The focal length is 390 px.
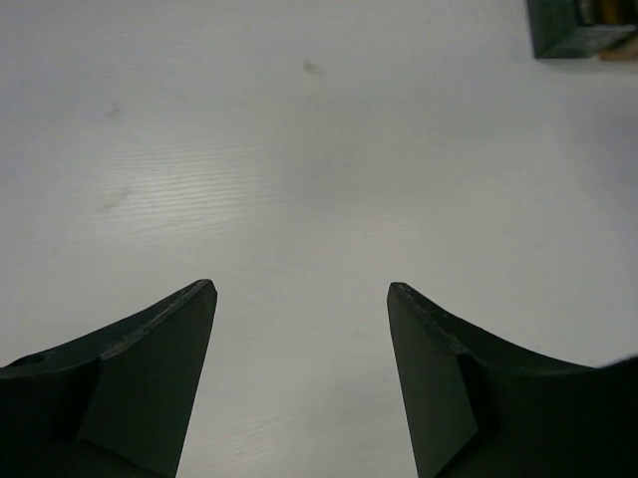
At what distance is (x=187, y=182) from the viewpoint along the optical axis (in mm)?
364

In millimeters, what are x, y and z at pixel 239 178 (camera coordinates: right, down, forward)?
(-71, -63, 371)

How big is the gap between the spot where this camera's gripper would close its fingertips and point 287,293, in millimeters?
220

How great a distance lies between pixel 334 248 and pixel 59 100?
0.290 meters

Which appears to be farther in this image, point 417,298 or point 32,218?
point 32,218

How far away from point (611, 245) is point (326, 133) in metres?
0.332

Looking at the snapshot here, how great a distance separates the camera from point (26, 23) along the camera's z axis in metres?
0.357

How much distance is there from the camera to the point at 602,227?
1.378 feet

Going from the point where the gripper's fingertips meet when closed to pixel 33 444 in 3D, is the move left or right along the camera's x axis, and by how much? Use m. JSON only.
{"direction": "left", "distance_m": 0.037}

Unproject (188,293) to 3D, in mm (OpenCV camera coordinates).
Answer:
(-41, 16, 127)

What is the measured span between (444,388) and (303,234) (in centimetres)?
29.3

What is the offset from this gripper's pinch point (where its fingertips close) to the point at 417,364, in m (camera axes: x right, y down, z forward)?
(0.034, 0.017, -0.041)

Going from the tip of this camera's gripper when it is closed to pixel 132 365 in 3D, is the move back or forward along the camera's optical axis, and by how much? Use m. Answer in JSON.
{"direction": "back", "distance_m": 0.065}

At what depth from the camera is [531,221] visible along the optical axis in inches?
16.10

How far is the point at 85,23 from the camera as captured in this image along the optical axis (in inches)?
14.36

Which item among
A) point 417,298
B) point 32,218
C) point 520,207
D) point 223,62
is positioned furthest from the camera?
point 520,207

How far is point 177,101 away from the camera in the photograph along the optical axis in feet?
1.213

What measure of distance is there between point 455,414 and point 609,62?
53.4cm

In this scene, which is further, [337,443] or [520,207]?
[520,207]

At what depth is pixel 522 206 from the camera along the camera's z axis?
1.342 feet

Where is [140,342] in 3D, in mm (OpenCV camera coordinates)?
(-40, 22, 88)

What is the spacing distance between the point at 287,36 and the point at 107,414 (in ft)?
1.314

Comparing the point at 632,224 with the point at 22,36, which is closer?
the point at 22,36

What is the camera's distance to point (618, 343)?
40.9 cm

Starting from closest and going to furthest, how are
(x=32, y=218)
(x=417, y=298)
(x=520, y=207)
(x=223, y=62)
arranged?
(x=417, y=298), (x=32, y=218), (x=223, y=62), (x=520, y=207)

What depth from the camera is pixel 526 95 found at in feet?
1.387

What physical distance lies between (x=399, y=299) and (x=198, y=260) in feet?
0.867
